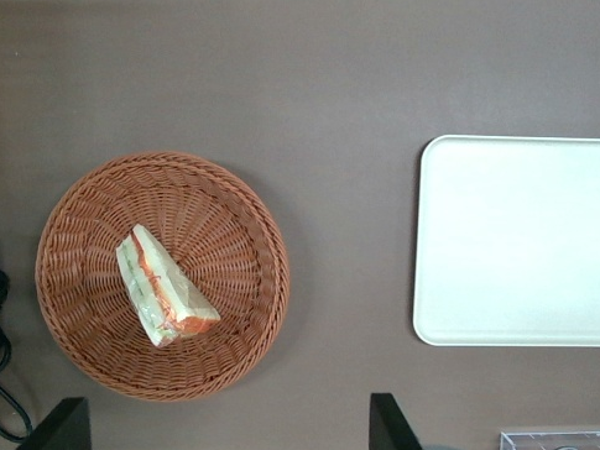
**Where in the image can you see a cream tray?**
column 548, row 242

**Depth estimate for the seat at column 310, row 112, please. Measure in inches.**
No seat in view, so I can't say.

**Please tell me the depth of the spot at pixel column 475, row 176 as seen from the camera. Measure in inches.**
The camera is 23.7 inches from the spot at pixel column 475, row 176.

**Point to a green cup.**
I don't see the green cup anywhere in the frame.

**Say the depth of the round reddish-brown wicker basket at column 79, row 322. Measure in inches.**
Around 22.5 inches.

